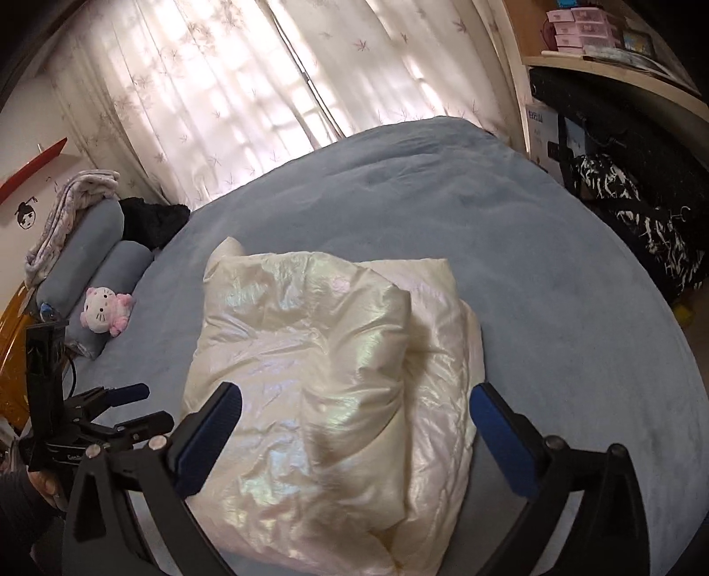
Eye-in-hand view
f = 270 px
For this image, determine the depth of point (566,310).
Approximately 23.5 cm.
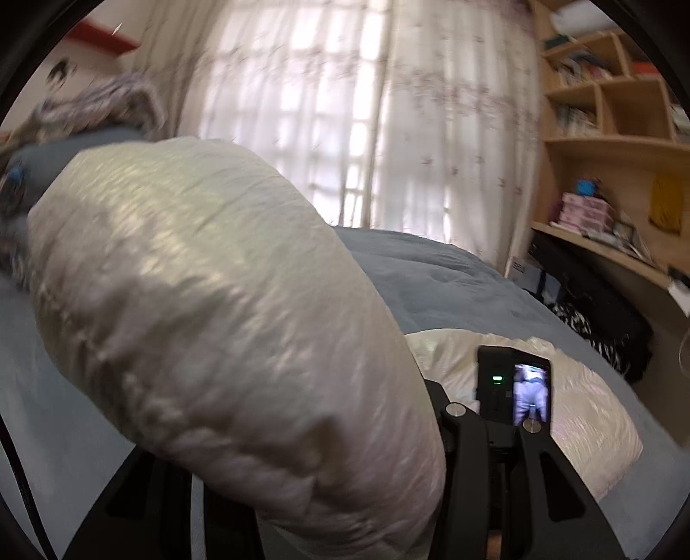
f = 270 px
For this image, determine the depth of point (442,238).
Approximately 126.4 cm.
